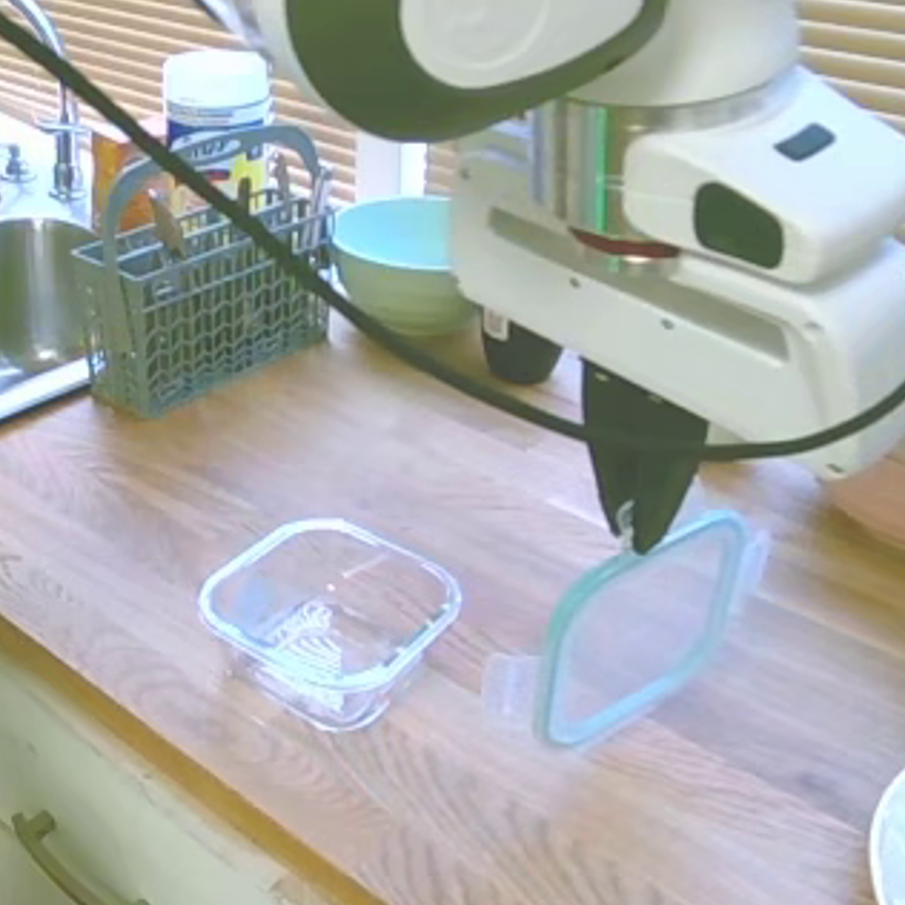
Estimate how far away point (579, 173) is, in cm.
37.2
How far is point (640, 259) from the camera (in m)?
0.408
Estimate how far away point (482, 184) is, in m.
0.458
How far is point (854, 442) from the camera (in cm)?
36.3
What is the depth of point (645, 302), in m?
0.413
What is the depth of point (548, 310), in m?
0.461
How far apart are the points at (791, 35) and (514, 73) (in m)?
0.109
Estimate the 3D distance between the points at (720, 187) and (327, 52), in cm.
13.0
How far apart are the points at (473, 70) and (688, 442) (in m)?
0.219
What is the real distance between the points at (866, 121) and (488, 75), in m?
0.139
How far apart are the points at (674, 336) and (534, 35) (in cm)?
15.1
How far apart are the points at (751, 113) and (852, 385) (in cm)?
8.9
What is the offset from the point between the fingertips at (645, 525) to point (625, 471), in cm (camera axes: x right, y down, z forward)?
-1.6, -2.5, -2.4
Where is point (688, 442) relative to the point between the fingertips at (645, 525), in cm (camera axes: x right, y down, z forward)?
0.3, -3.8, -4.8
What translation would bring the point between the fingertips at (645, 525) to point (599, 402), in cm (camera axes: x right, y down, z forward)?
-2.9, -5.4, -3.2
